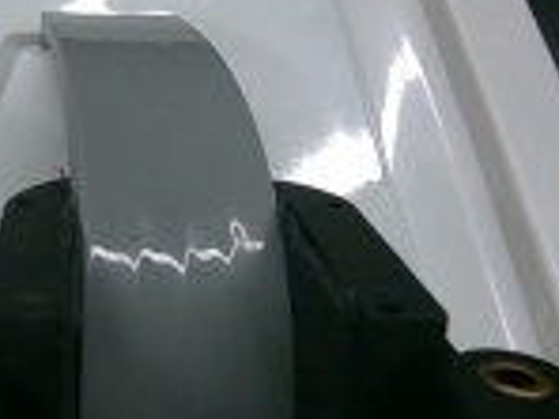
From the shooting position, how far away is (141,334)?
0.276ft

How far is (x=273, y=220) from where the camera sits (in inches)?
3.73

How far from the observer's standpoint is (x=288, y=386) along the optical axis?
0.088 metres

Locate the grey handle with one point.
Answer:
[171, 175]

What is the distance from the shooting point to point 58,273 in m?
0.078

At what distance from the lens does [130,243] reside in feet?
0.288

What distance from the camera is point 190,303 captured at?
0.087 metres

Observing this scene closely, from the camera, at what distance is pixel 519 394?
75 millimetres

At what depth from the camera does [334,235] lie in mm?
92
